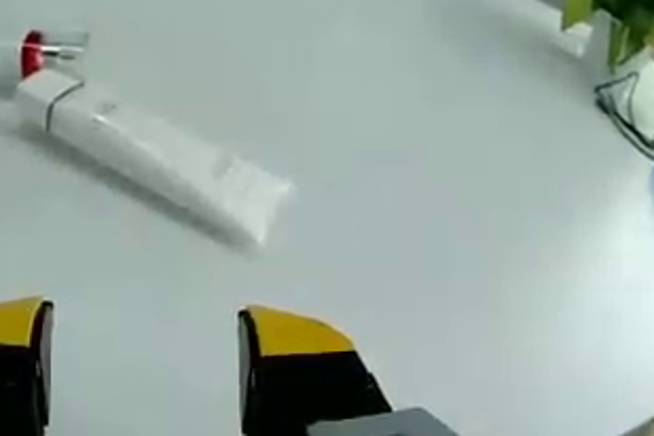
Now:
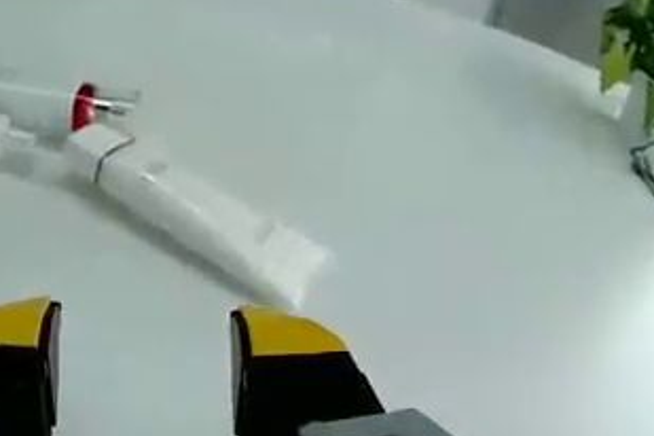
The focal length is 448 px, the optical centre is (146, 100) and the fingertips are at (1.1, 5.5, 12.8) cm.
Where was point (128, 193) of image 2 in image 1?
[79, 137]
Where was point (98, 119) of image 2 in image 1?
[47, 65]
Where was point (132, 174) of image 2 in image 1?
[83, 117]
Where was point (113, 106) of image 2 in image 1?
[61, 51]
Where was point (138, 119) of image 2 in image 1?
[88, 62]
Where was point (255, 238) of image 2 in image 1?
[212, 173]
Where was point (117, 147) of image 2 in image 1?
[67, 91]
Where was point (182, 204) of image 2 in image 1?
[134, 144]
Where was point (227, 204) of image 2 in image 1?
[182, 141]
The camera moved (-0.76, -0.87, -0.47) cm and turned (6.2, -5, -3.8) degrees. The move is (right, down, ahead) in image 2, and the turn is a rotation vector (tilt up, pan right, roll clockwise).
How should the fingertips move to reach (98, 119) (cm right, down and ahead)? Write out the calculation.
Match in image 1: (47, 65)
Lens distortion: too large to triangulate
Depth: about 33.8 cm
Right of the camera = (x - centre x) * depth / focal length = (98 - 146) * 33.8 / 448 = -3.6 cm
Down from the camera = (y - centre y) * depth / focal length = (119 - 100) * 33.8 / 448 = 1.4 cm
Offset = (right, down, depth) - fingertips = (-3.6, 1.4, 33.8) - (1.1, 5.5, 12.8) = (-4.7, -4.1, 21.0) cm
Between the fingers? no
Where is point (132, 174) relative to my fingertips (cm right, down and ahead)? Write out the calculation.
Match in image 1: (83, 117)
Lens distortion: small
With the camera's turn undone = (83, 117) rotated by (-6.2, 5, 3.8) degrees = (119, 163)
Parallax in x = 119 - 132 = -13 px
Pixels from centre = 119 - 146 = -27 px
Depth = (focal length * move right - pixels from centre * move ahead) / parallax = (448 * (-0.76) - (-27) * (-0.47)) / (-13) = (-340.48 - 12.69) / (-13) = -353.17 / (-13) = 27.2 cm
Right of the camera = (x - centre x) * depth / focal length = (132 - 146) * 27.2 / 448 = -0.8 cm
Down from the camera = (y - centre y) * depth / focal length = (174 - 100) * 27.2 / 448 = 4.5 cm
Offset = (right, down, depth) - fingertips = (-0.8, 4.5, 27.2) - (1.1, 5.5, 12.8) = (-1.9, -1.0, 14.4) cm
Between the fingers? no
